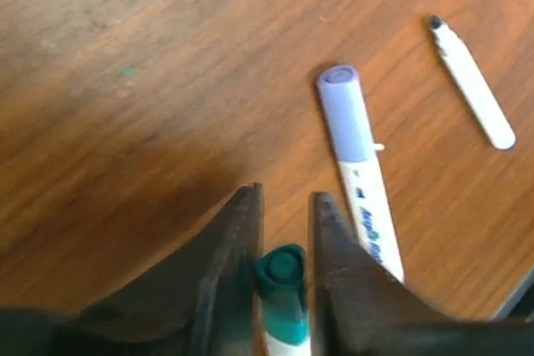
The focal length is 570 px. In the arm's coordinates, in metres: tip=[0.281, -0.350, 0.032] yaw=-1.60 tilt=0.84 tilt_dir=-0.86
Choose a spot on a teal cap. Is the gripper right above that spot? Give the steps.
Teal cap: at (282, 269)
Going straight down, the gripper lands at: (243, 176)
Offset right in the picture ≈ -0.012 m (measured parallel to the ground, though from here the point appears right of the landing spot)
Offset up in the picture ≈ -0.008 m
Picture right, in the arm's axes = (cos(yaw), sin(yaw)) = (cos(-1.60), sin(-1.60)) = (-0.029, -1.000)
Picture up, in the arm's axes = (-sin(yaw), cos(yaw)) = (1.000, -0.029)
Move = offset right × picture right + offset up × picture up = -0.012 × (-0.029, -1.000) + (-0.008) × (1.000, -0.029) = (-0.008, 0.012) m
New position = tip + move = (0.281, -0.350) + (-0.008, 0.012) = (0.273, -0.338) m
Length of the move = √((-0.008)² + 0.012²) = 0.014 m
Lined up (within 0.02 m)? 0.014 < 0.02, so yes
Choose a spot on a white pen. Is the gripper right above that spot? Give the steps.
White pen: at (456, 55)
Going straight down, the gripper lands at: (243, 176)
Offset right in the picture ≈ 0.089 m
Offset up in the picture ≈ 0.025 m
Picture right, in the arm's axes = (cos(yaw), sin(yaw)) = (cos(-1.60), sin(-1.60)) = (-0.029, -1.000)
Picture up, in the arm's axes = (-sin(yaw), cos(yaw)) = (1.000, -0.029)
Move = offset right × picture right + offset up × picture up = 0.089 × (-0.029, -1.000) + 0.025 × (1.000, -0.029) = (0.022, -0.090) m
New position = tip + move = (0.281, -0.350) + (0.022, -0.090) = (0.303, -0.440) m
Length of the move = √(0.022² + (-0.090)²) = 0.093 m
Lined up (within 0.02 m)? 0.093 ≥ 0.02, so no
